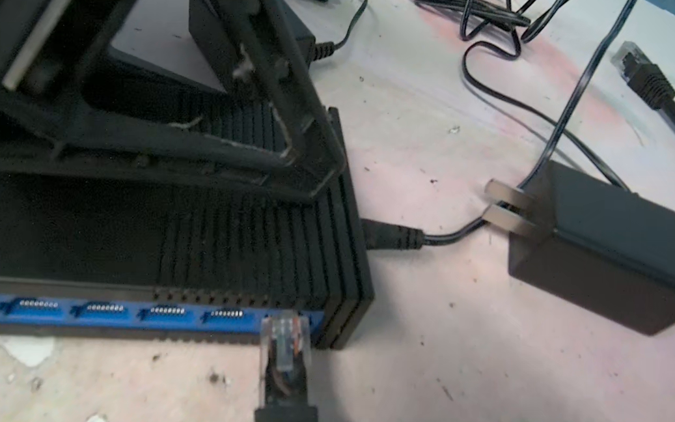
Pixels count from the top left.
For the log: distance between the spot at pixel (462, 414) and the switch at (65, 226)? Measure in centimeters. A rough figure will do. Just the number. 11
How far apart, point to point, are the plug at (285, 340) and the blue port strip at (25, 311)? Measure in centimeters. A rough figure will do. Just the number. 6
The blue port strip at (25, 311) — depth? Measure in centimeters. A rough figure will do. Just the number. 9
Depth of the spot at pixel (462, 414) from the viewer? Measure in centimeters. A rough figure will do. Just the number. 13
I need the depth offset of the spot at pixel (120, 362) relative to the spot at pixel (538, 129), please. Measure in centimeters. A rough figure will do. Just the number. -12
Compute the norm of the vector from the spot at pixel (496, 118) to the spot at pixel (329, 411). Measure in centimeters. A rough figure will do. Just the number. 16
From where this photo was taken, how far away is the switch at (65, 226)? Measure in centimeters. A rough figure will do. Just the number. 9
